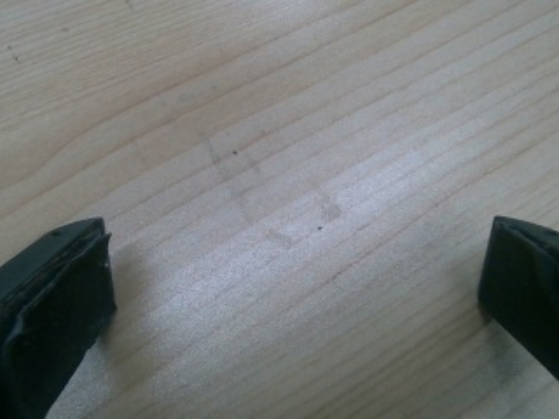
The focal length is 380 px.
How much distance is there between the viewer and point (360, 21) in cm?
13.3

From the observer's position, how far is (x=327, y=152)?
0.374 feet

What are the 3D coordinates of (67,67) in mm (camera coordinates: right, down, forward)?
(-70, -47, 120)

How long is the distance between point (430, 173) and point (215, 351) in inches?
3.07

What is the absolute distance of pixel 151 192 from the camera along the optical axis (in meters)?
0.11

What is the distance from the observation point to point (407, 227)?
0.11 metres

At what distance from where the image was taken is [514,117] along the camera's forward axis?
0.12 metres

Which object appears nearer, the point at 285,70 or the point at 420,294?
the point at 420,294

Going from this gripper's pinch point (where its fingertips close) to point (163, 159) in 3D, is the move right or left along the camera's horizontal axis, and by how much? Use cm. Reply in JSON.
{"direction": "left", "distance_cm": 3.7}

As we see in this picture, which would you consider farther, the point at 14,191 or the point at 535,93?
the point at 535,93

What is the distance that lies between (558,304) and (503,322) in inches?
0.77

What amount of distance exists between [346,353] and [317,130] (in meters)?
0.06

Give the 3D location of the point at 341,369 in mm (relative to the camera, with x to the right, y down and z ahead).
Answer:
(15, 39, 93)

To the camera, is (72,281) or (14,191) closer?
(72,281)

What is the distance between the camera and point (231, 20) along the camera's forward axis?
13.1 centimetres

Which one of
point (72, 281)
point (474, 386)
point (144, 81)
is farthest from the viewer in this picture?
point (144, 81)

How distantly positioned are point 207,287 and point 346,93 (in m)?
0.07

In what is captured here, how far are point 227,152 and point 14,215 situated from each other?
0.06m

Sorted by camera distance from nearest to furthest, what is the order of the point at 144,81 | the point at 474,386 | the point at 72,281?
the point at 72,281
the point at 474,386
the point at 144,81

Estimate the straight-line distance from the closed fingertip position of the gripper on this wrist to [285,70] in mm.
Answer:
54

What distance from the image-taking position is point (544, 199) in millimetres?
112

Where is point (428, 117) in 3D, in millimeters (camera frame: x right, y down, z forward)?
(46, -28, 120)

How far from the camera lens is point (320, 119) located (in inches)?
4.64

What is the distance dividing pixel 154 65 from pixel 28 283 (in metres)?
0.09

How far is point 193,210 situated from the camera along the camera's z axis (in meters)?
0.10

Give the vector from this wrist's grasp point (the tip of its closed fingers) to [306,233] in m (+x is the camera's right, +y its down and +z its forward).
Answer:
(0.005, -0.001, -0.009)

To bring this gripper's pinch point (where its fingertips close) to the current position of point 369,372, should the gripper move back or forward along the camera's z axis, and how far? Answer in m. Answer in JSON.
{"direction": "back", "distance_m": 0.021}
